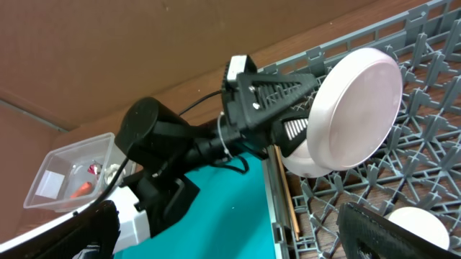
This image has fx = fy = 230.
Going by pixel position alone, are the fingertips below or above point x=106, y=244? above
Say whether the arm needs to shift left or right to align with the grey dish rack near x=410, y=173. right
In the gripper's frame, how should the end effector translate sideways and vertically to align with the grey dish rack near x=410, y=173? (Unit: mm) 284 mm to the right, 143 mm down
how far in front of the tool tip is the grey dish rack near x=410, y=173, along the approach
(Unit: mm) 231 mm
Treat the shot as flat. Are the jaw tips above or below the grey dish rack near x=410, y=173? below
